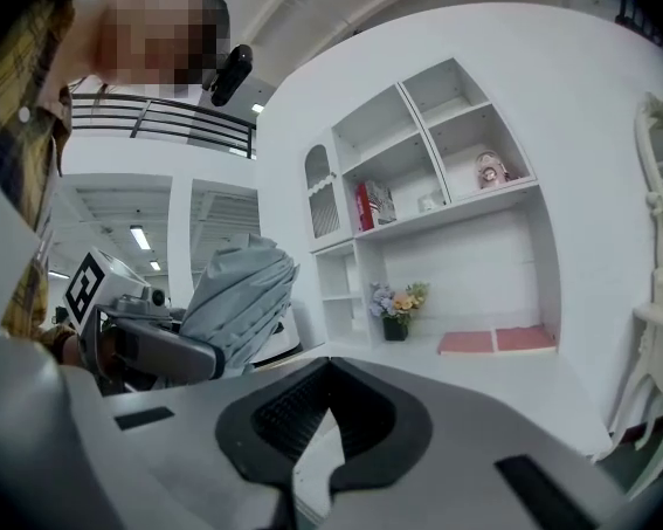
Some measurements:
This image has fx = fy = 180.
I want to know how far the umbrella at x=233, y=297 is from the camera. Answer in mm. 117
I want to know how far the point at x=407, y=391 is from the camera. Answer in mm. 64
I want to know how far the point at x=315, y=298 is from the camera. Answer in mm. 1274
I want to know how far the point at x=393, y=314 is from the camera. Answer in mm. 669
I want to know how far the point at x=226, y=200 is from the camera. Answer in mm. 2101
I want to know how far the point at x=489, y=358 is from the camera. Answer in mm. 397
